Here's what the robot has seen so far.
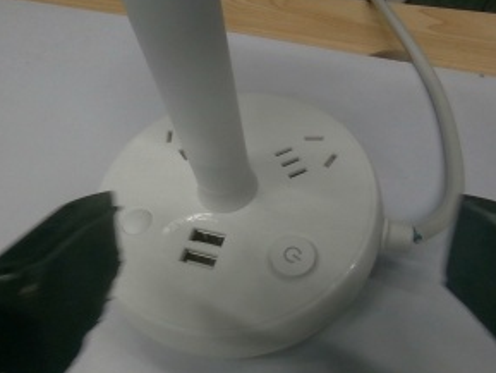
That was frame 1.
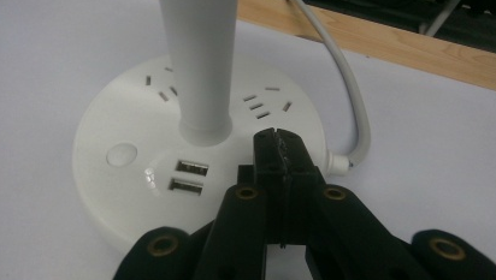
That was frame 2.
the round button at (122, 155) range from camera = 110 mm
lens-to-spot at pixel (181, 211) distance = 100 mm
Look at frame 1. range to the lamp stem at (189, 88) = 100 mm
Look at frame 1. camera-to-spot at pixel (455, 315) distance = 138 mm
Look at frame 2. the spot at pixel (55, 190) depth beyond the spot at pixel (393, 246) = 75 mm
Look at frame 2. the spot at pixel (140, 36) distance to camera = 203 mm
